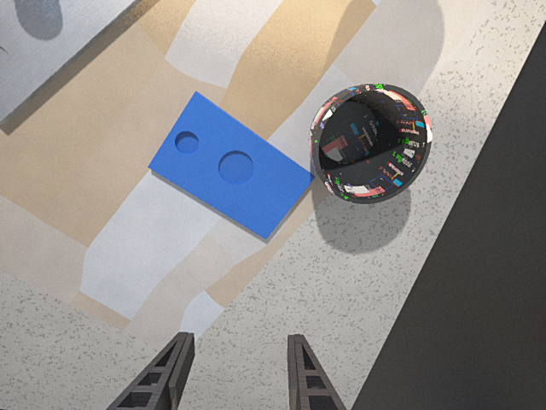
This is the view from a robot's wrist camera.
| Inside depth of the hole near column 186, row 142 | 0.6 cm |
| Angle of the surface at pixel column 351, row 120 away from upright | 90° |
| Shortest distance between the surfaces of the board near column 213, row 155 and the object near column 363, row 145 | 1.4 cm |
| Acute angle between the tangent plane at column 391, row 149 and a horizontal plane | 72° |
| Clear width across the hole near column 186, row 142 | 2.0 cm |
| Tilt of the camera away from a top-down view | 23° |
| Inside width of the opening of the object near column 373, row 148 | 8.1 cm |
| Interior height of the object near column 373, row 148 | 6.2 cm |
